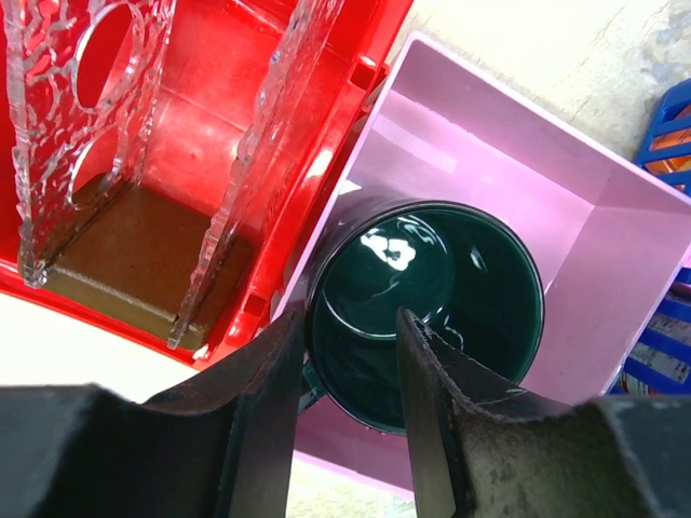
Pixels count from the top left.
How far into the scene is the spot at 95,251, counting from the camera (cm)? about 16.8 cm
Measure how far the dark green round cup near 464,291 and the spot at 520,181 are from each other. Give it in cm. about 8.0 cm
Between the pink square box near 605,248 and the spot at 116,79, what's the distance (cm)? about 25.8 cm
